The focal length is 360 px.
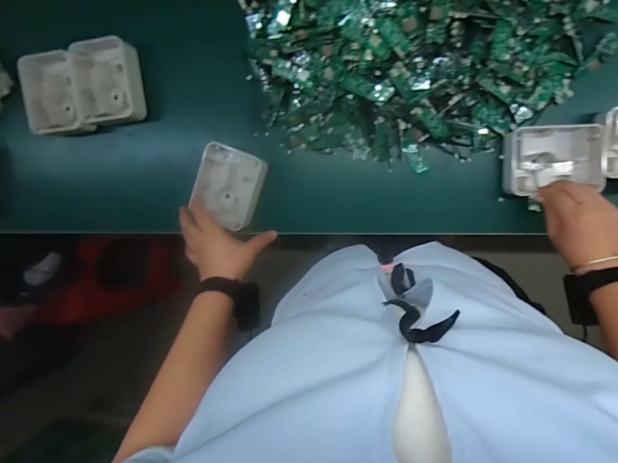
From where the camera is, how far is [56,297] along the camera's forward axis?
1.012 metres

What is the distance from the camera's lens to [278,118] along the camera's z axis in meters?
0.590

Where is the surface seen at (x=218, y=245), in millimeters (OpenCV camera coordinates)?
(-129, 20, 537)

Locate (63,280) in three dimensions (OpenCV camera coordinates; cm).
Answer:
(-64.0, 13.0, 101.1)

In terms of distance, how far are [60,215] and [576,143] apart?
3.206ft

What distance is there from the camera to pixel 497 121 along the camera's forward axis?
519 mm

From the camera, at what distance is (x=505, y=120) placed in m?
0.517

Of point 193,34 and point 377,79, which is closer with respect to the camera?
point 377,79

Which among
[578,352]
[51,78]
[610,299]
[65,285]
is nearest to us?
[578,352]

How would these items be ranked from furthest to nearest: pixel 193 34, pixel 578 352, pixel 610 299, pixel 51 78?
1. pixel 193 34
2. pixel 51 78
3. pixel 610 299
4. pixel 578 352

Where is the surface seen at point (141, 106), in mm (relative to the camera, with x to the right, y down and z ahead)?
(-276, -208, 629)

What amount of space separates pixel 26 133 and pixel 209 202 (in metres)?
0.345

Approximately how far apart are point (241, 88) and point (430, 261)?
649 mm

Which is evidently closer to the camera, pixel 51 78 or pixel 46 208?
pixel 51 78

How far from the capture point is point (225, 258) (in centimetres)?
52.7

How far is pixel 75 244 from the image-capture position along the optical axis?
1.038 meters

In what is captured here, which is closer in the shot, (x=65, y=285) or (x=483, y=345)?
(x=483, y=345)

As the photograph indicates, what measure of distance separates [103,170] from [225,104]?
0.298m

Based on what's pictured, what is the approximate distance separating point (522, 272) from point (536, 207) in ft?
1.824

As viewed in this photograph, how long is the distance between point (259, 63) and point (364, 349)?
49.8 cm

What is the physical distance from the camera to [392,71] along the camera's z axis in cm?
48.5

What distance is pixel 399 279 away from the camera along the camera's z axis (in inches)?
12.12

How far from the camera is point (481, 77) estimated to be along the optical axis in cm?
49.7
